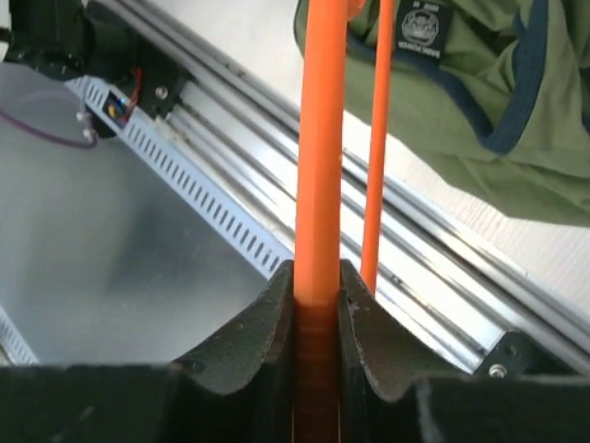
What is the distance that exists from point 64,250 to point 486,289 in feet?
1.790

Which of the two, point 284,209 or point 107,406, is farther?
point 284,209

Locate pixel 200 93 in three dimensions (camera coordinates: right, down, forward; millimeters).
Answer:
(-102, -139, 542)

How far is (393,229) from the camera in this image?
0.428 m

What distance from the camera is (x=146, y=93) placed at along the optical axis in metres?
0.574

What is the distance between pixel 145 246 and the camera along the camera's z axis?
1.961 ft

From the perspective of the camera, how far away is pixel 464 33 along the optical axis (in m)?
0.335

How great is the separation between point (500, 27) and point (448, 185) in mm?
129

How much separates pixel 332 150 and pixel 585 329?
329mm

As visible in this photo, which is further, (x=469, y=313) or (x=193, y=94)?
(x=193, y=94)

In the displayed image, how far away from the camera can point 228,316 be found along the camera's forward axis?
0.535m

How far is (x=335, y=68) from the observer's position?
113 millimetres

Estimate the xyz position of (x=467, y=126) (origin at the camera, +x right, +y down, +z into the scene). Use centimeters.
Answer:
(12.0, -6.6, 33.6)

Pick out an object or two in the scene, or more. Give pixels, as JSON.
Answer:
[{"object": "hanger", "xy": [319, 139]}]

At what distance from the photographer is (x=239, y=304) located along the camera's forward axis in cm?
52.5

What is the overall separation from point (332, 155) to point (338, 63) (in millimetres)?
22

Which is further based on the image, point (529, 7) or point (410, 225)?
point (410, 225)

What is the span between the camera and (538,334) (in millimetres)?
367
